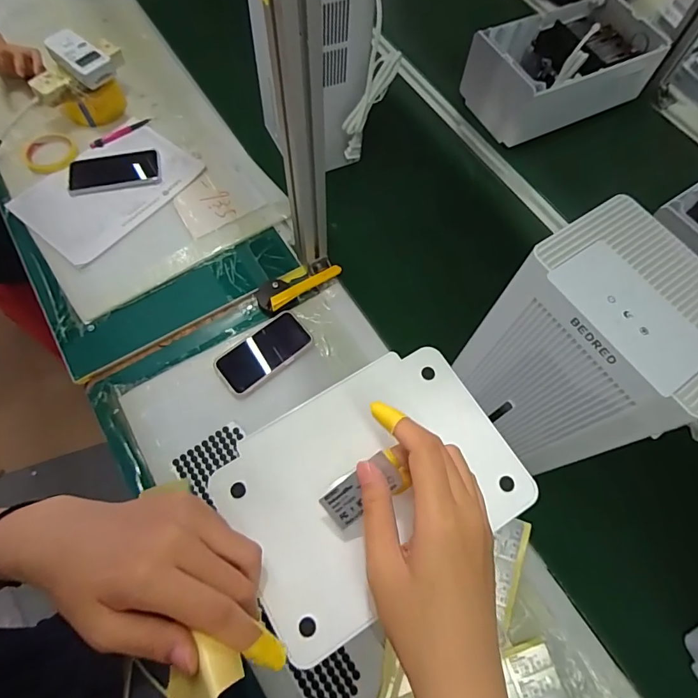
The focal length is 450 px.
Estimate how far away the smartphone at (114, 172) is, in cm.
83.4
